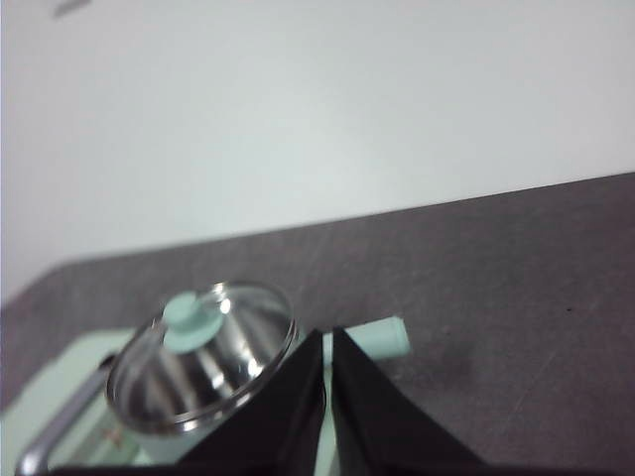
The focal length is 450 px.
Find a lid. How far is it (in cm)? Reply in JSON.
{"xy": [199, 361], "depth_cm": 35.0}
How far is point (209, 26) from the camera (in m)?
0.690
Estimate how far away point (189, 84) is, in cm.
75.0
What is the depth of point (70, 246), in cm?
102.9
